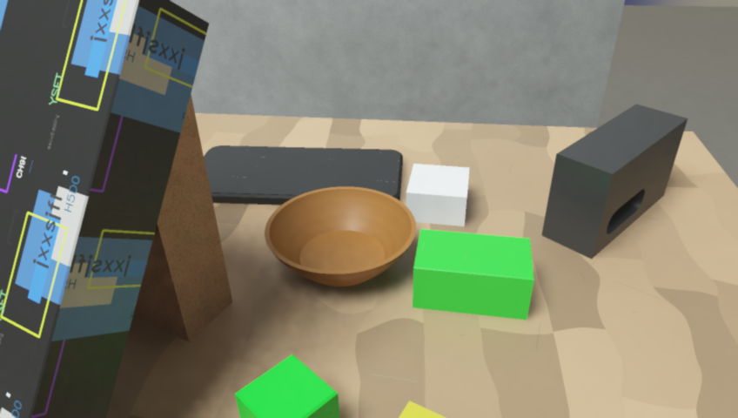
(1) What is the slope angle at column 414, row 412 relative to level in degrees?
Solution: 0
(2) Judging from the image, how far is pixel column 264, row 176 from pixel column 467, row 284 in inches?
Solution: 7.1
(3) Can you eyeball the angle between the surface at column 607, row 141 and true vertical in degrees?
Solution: 90
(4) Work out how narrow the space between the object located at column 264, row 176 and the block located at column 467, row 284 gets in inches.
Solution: 2.5
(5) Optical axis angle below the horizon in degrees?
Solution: 33
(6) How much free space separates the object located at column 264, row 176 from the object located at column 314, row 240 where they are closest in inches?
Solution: 0.9
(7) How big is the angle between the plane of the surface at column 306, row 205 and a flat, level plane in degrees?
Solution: 59
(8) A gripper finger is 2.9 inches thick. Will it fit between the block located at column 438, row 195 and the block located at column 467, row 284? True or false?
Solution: false
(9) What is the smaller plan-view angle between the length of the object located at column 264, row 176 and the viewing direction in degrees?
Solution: 84
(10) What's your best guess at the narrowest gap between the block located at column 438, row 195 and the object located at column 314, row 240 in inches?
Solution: 0.6
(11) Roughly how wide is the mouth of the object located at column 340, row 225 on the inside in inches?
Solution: 3.1
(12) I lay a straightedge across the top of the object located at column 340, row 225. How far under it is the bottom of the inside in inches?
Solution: 0.8
